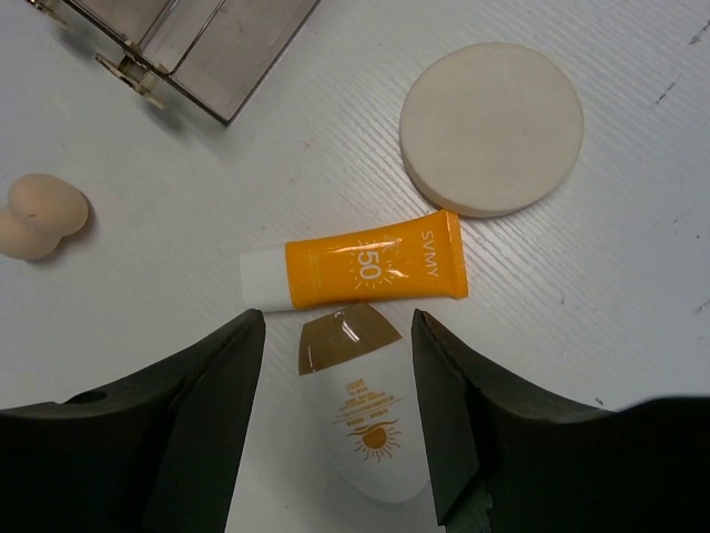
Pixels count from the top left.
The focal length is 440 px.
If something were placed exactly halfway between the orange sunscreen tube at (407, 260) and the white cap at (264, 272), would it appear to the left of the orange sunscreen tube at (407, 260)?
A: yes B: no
A
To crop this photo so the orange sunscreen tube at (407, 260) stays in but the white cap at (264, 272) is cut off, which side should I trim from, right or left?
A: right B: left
B
